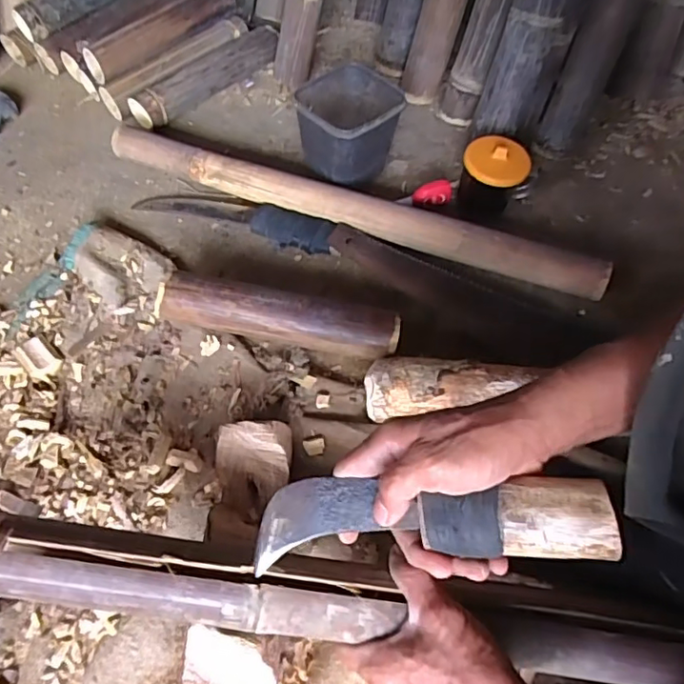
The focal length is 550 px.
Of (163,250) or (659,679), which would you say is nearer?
(659,679)

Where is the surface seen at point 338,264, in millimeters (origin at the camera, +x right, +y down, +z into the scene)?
(-6, -99, 683)

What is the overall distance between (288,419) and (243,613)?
198mm

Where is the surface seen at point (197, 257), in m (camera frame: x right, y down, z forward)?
(-0.188, -0.111, 0.692)

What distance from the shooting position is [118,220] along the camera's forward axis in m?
0.71

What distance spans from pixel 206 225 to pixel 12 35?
0.50 m

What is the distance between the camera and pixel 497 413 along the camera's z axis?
371 mm

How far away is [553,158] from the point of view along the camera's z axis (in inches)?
29.71

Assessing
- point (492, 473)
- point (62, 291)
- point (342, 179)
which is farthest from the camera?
point (342, 179)

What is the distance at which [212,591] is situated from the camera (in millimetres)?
417

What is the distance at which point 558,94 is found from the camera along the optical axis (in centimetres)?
72.1

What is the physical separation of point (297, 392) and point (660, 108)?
721 millimetres

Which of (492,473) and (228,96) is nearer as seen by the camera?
(492,473)

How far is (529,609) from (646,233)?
0.51m

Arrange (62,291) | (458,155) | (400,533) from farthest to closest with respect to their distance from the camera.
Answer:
(458,155), (62,291), (400,533)

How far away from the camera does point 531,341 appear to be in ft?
2.13

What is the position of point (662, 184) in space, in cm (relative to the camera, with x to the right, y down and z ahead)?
(43.5, -22.1, 78.9)

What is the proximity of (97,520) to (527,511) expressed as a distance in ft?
1.27

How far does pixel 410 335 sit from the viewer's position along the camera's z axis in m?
0.64

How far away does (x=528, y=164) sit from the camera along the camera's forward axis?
673 mm

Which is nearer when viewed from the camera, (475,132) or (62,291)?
(62,291)

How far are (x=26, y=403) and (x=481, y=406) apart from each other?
46.8cm

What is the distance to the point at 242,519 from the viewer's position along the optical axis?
521 millimetres
